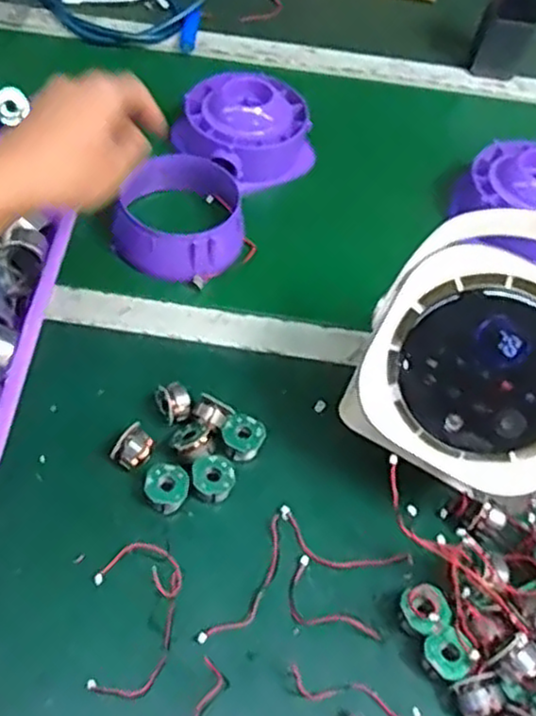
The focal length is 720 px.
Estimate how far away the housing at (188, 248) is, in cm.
69.1
